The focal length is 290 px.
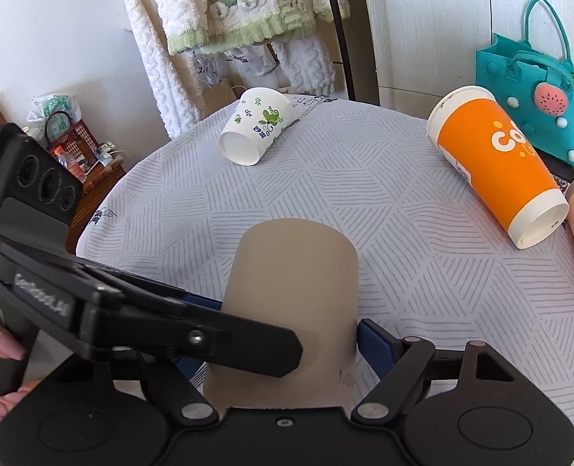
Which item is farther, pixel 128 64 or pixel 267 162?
pixel 128 64

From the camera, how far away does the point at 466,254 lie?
0.641 ft

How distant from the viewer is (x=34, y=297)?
58 millimetres

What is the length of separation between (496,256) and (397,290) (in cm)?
8.9

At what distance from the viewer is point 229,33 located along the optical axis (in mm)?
584

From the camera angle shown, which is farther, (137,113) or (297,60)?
(137,113)

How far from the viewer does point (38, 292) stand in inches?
2.30

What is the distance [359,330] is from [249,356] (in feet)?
0.184

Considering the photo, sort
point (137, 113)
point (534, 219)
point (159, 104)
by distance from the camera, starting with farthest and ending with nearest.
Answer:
point (137, 113) > point (159, 104) > point (534, 219)

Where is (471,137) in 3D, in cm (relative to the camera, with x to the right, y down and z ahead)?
(14.9, -8.1, 19.9)

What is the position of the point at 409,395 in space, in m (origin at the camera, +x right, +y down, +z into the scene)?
(0.030, 0.039, 0.060)

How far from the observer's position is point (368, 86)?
1.079m

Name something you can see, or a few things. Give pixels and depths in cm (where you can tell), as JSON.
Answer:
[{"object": "orange cup", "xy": [495, 159], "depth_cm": 18.0}, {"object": "round tabletop", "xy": [319, 187], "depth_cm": 27.7}, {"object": "teal bag", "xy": [536, 91]}]

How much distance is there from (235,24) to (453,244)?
0.664m

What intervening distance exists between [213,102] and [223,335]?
1366 millimetres

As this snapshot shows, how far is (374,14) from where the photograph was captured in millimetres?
641

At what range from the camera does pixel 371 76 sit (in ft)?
3.471

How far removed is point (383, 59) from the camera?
0.740m
